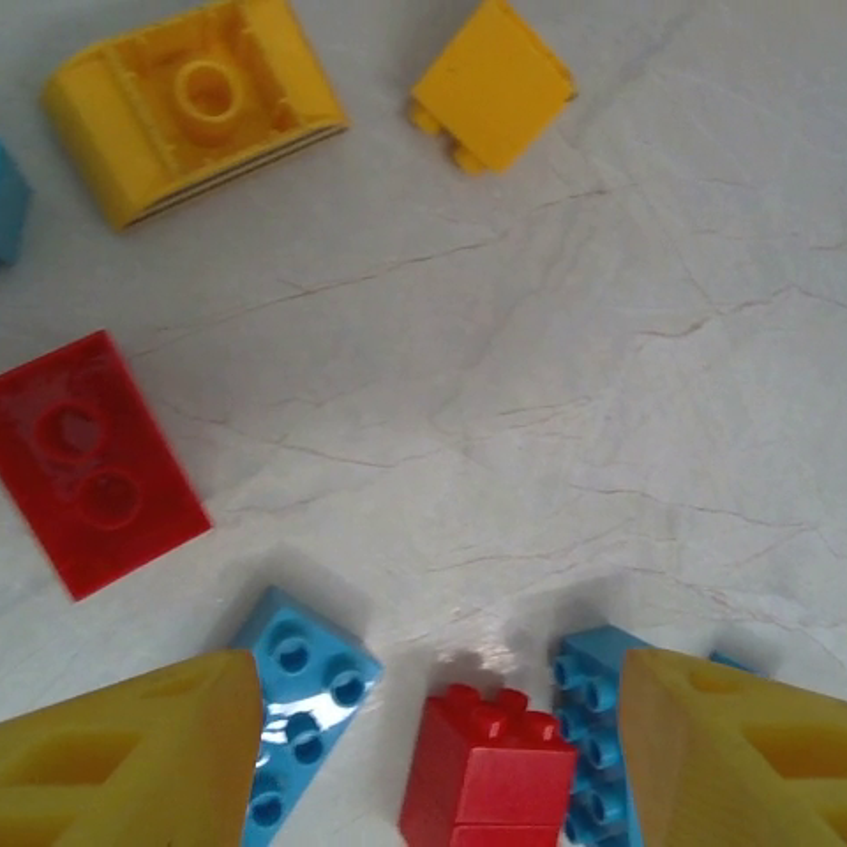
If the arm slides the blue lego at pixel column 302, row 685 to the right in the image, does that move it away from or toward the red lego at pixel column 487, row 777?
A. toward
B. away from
A
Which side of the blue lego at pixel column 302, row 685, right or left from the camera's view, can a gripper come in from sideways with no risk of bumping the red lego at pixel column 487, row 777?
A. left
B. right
A
